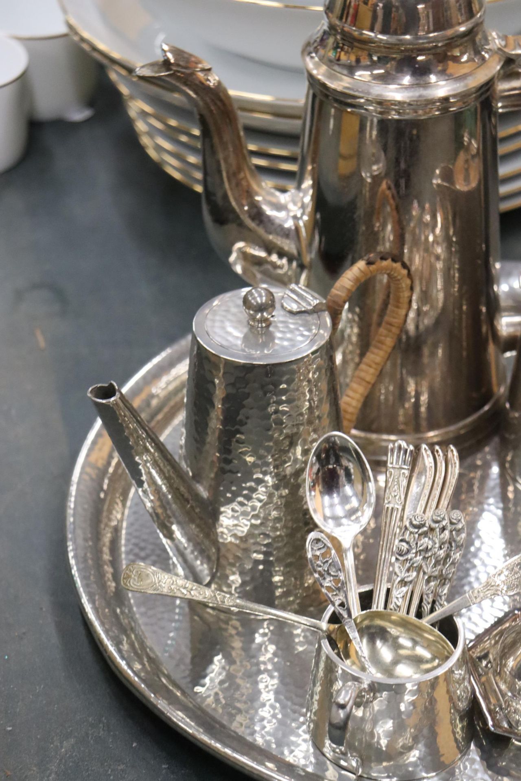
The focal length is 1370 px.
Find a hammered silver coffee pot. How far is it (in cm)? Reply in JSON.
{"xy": [239, 445], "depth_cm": 60.3}
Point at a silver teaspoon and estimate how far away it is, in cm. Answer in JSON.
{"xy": [207, 595], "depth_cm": 59.3}
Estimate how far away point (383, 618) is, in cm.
57.3
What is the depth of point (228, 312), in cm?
60.5
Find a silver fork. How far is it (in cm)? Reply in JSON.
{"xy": [390, 515], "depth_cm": 61.5}
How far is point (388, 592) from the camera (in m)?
0.59
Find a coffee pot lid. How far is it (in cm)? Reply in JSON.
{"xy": [263, 324], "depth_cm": 58.9}
